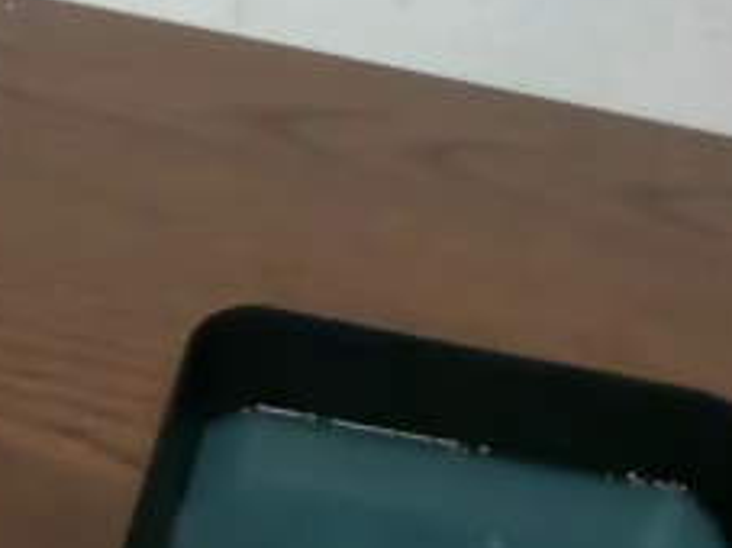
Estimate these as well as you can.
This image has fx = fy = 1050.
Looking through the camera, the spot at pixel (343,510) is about 32 cm away.
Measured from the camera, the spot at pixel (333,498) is 33 cm away.
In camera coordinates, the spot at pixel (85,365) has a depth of 35 cm.
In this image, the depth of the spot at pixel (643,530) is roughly 34 cm.
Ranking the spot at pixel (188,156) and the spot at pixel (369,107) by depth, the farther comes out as the spot at pixel (369,107).
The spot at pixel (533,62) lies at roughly 60 cm from the camera.
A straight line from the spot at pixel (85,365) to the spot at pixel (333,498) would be 10 cm long.
